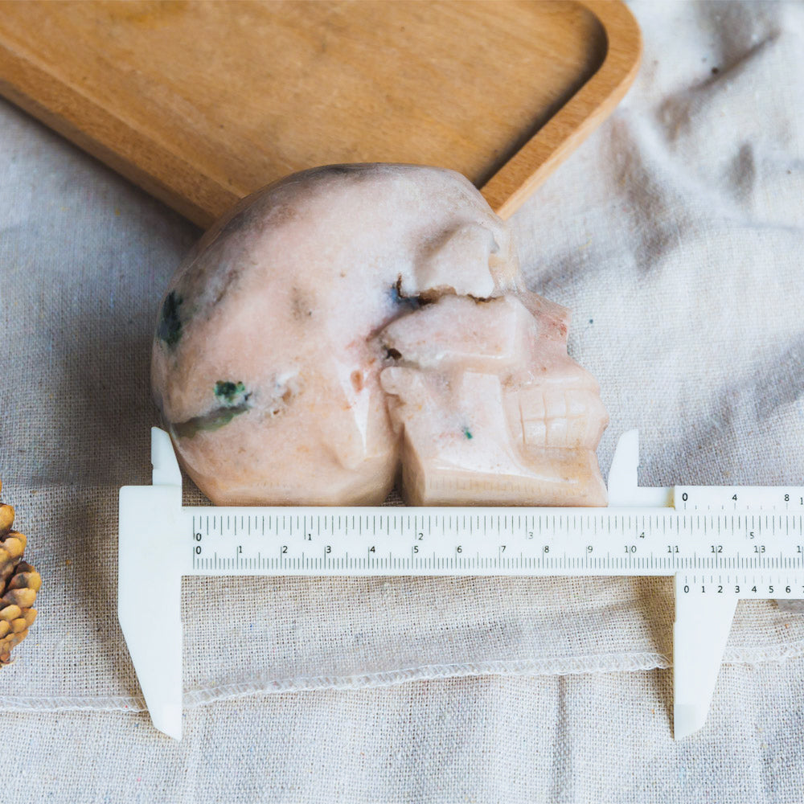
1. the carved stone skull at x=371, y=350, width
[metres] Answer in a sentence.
A grasp on the carved stone skull at x=371, y=350 requires a jaw opening of about 0.078 m.
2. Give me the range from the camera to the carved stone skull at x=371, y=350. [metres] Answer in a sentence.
The carved stone skull at x=371, y=350 has a depth from the camera of 0.318 m.
